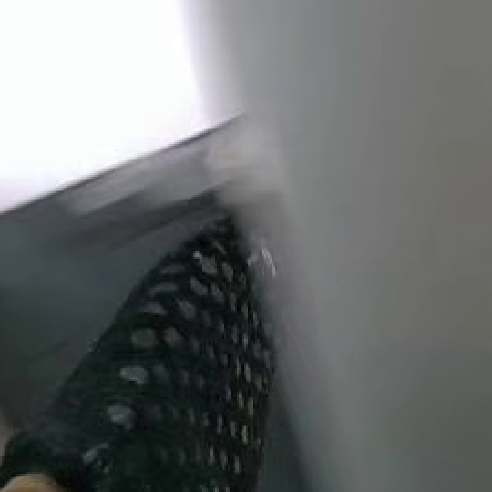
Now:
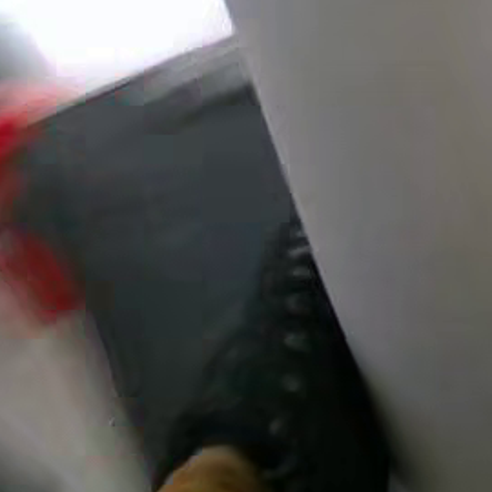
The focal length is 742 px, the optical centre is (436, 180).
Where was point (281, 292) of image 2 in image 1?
on the gripper
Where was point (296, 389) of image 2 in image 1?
on the gripper
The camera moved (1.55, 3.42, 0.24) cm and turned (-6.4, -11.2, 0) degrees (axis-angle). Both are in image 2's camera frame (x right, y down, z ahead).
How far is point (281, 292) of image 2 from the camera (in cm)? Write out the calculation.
In image 1: it moves with the camera, so can't triangulate
Estimated depth ~ 7.0 cm
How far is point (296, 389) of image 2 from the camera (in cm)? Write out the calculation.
In image 1: it moves with the camera, so can't triangulate
Estimated depth ~ 6.2 cm
